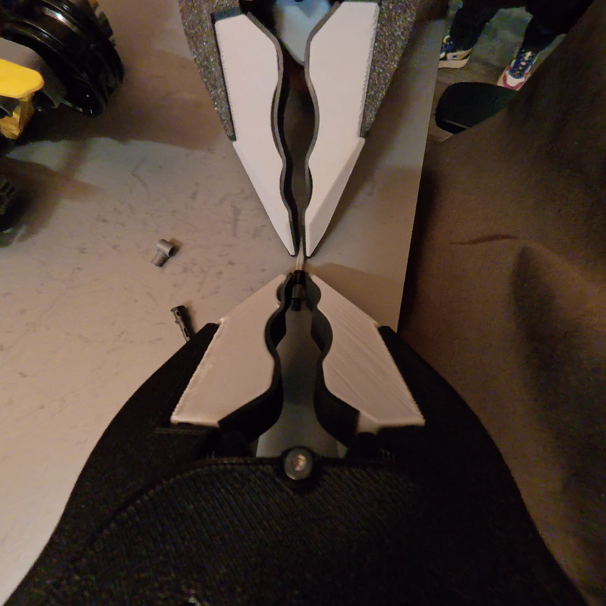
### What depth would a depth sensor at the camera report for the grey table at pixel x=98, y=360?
13.2 centimeters.

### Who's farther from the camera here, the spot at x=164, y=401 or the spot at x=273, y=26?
The spot at x=273, y=26.

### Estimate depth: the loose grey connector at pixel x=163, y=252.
14.4 centimeters.

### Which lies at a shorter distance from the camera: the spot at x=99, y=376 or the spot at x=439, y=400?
The spot at x=439, y=400.

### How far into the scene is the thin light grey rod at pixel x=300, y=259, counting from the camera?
15.6 centimeters.

